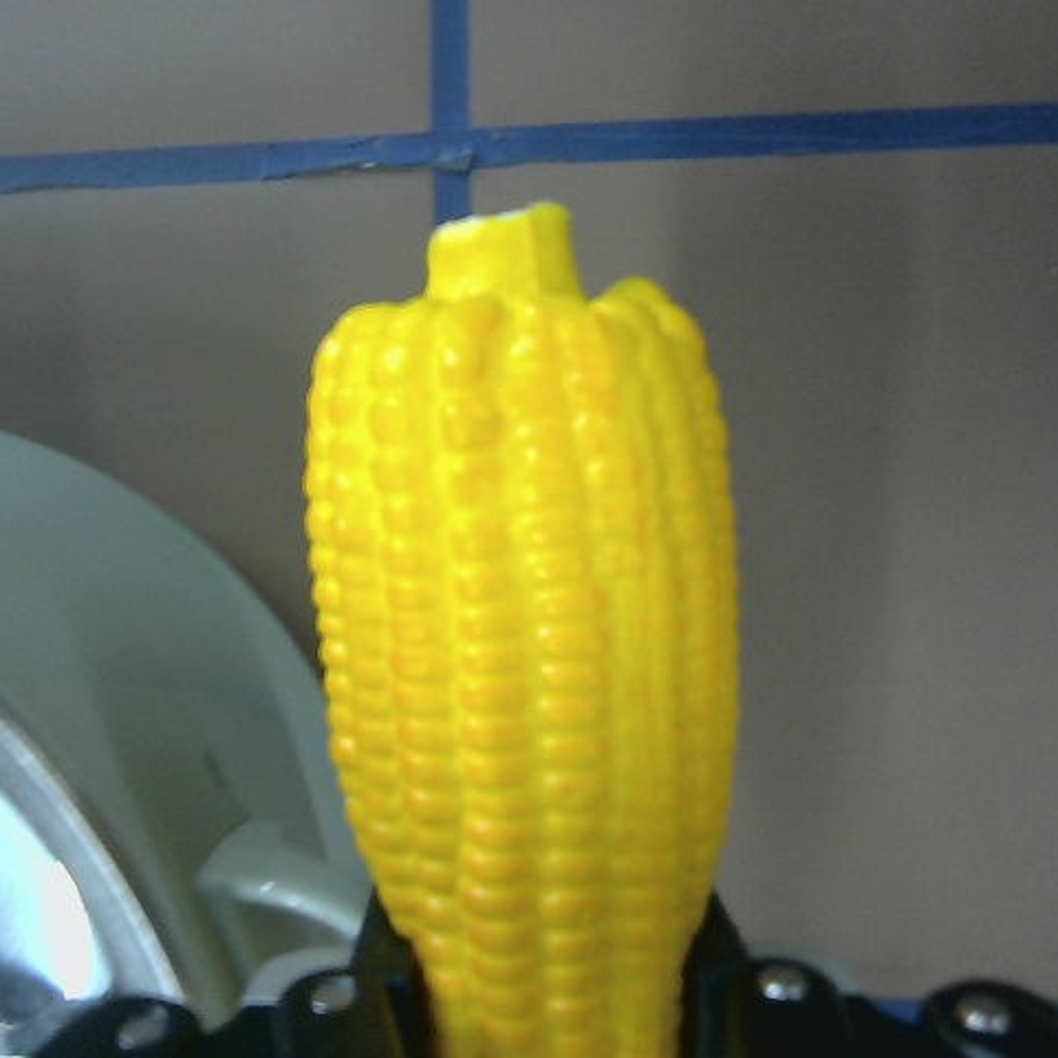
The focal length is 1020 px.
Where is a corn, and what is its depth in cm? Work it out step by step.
Position in the image: (521, 508)
Opposite edges: (322, 649), (735, 621)
Size in pixels = √((735 − 322)² + (649 − 621)²) = 414 px
Actual size ≈ 4.9 cm
Distance from the camera = focal length × actual size / size in pixels = 1020 × 4.9 / 414 = 12.1 cm
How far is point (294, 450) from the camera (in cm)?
27.4
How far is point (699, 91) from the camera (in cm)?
25.3
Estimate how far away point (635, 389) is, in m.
0.11
